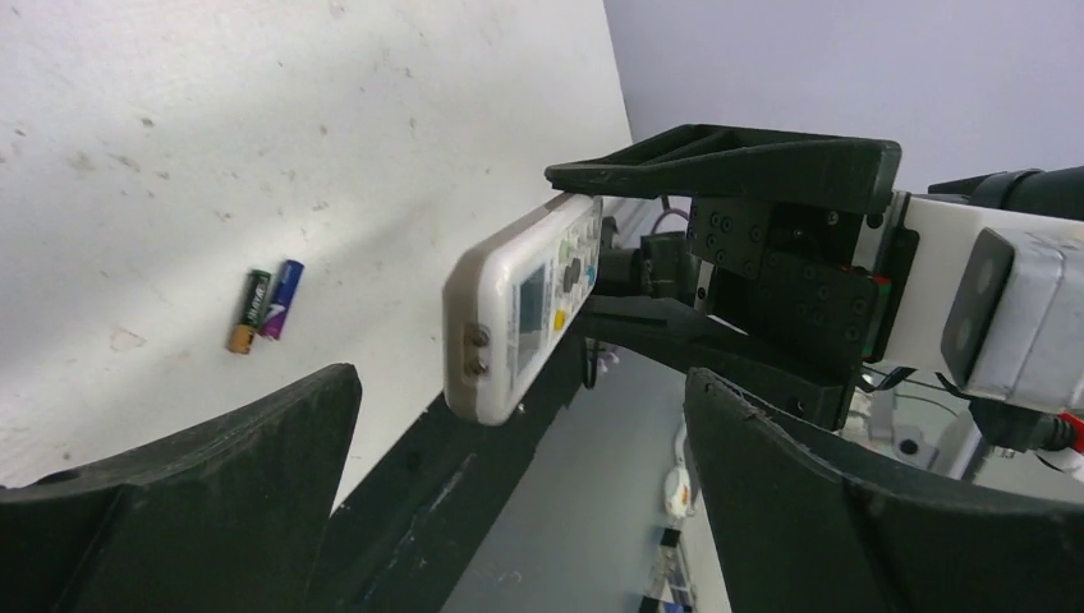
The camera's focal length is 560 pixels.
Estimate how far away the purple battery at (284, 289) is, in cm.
29.4
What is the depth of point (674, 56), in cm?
72.6
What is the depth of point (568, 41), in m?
0.580
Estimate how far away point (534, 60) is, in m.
0.522
